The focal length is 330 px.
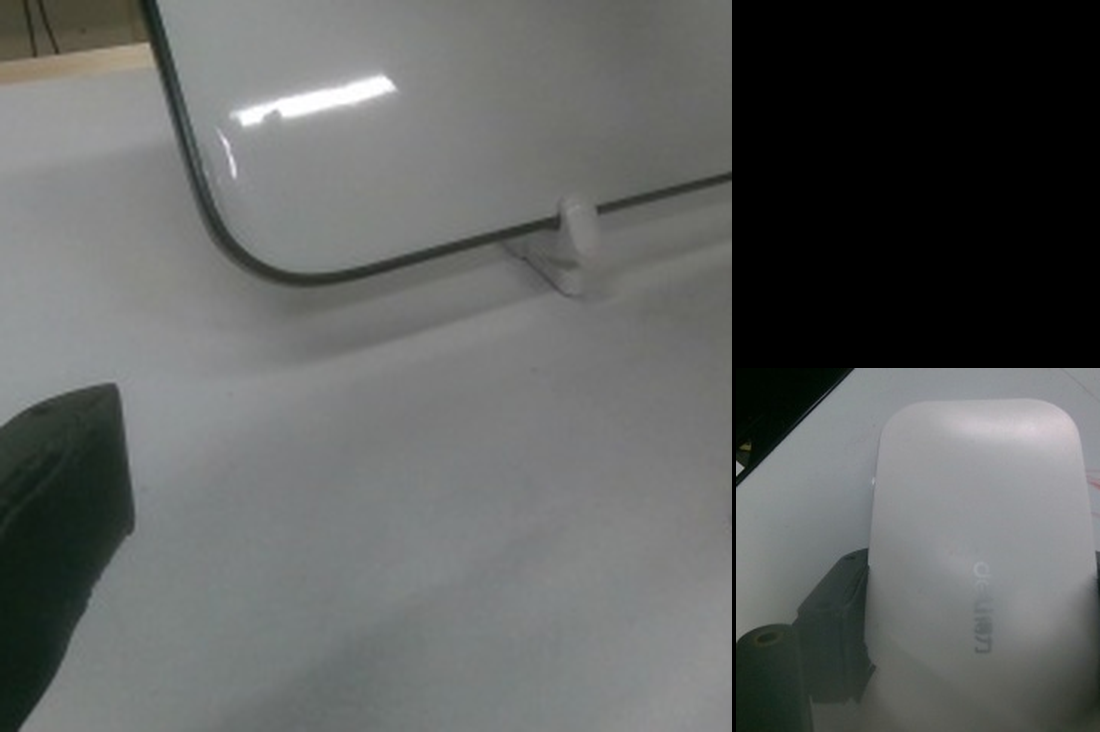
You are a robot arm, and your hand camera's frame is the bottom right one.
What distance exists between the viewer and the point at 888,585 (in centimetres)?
8.7

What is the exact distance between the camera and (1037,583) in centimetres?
8.1

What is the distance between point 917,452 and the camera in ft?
0.313

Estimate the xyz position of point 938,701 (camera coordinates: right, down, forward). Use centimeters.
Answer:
(0.5, 3.7, 8.1)

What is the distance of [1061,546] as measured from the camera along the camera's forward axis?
83 millimetres

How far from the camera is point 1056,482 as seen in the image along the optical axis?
0.088 m

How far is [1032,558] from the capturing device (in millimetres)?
83

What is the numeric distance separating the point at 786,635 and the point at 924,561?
36 mm

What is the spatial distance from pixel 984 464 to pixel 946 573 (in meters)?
0.033

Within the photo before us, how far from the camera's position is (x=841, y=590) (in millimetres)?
78

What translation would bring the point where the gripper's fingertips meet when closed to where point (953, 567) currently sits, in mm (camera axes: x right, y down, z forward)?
(-9, -2, -27)

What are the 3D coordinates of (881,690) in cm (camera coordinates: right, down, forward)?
(-0.9, 3.6, 8.5)

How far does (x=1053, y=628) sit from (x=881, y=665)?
0.044m

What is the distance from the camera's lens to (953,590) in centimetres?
8.3

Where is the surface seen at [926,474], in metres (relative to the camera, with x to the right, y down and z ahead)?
(0.003, -0.021, 0.092)

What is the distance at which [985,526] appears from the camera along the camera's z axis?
0.086 meters

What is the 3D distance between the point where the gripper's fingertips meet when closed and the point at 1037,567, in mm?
31

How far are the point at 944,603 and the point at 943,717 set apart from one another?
2.8 cm

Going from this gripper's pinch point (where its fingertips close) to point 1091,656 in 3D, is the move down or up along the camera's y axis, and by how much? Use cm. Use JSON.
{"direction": "down", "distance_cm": 2.0}

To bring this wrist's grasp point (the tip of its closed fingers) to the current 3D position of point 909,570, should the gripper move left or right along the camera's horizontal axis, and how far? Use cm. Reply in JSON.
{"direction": "left", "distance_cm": 2.1}

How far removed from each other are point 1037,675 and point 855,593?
0.048 meters
